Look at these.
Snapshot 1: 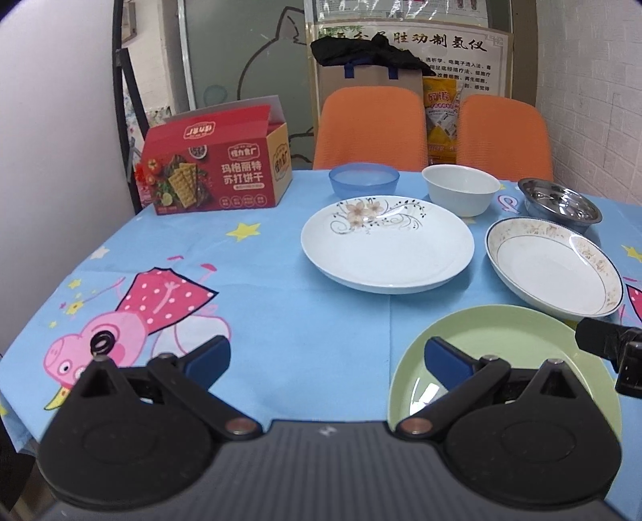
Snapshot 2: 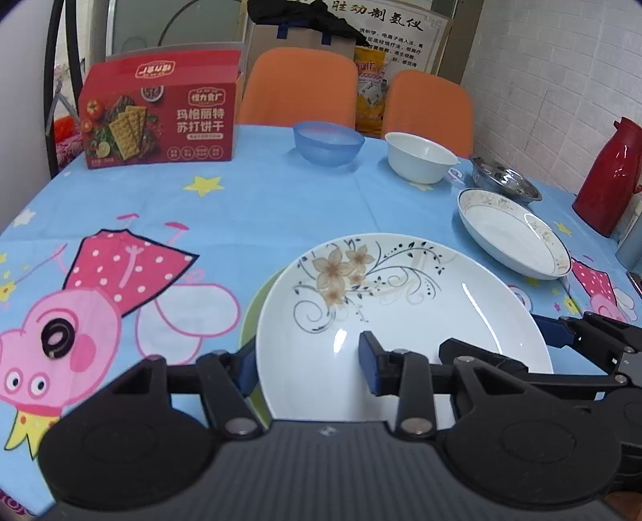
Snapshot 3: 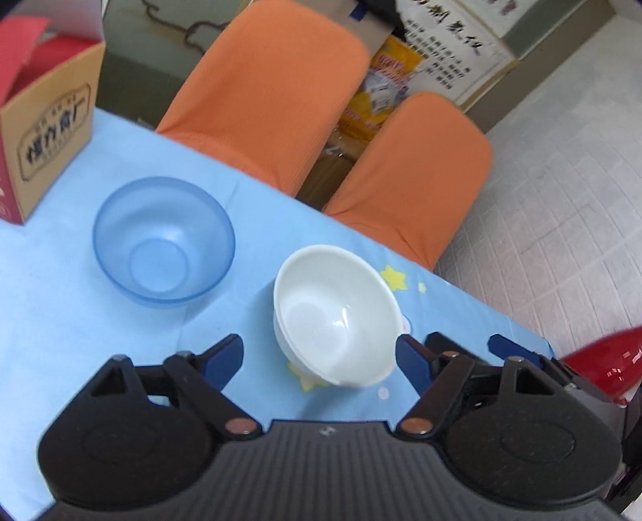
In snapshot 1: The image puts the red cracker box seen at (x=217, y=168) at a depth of 41 centimeters.
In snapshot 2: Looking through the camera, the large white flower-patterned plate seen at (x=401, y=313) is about 19 centimeters away.
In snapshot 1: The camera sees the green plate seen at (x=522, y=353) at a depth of 20 centimeters.
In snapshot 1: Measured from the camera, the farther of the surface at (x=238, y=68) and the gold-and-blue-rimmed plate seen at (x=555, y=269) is the surface at (x=238, y=68).
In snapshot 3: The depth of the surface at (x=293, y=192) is 69 centimeters.
